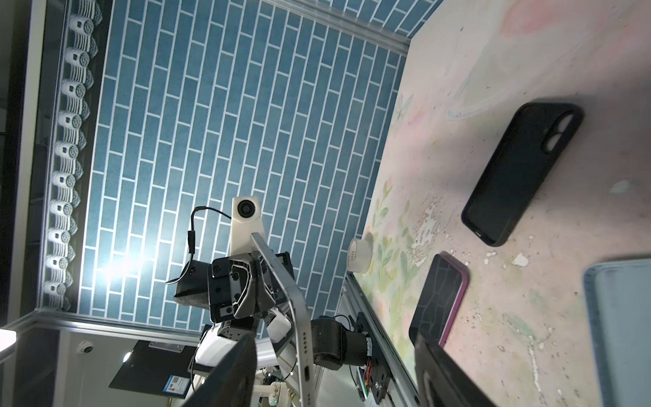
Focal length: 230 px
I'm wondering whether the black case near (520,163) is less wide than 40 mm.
No.
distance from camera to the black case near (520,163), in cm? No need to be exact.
26 cm.
